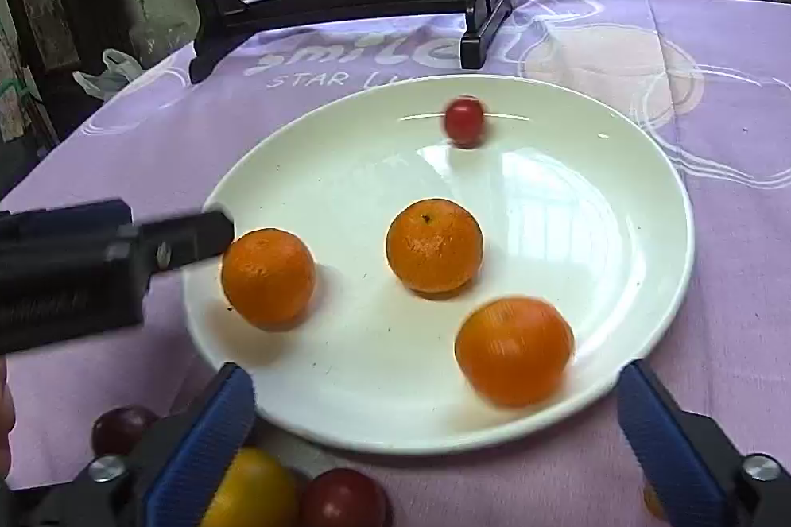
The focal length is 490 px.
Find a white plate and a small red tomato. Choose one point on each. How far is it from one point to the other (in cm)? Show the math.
White plate: at (554, 209), depth ≈ 25.7 cm
Small red tomato: at (464, 122), depth ≈ 29.4 cm
Offset in the image plane ≈ 7.2 cm
Depth offset = 29.4 - 25.7 = 3.7 cm
Total distance = sqrt(offset in the image plane^2 + depth offset^2) = sqrt(7.2^2 + 3.7^2) = 8.1 cm
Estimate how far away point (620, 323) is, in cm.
19.3
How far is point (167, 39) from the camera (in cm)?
134.5
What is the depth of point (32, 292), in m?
0.087
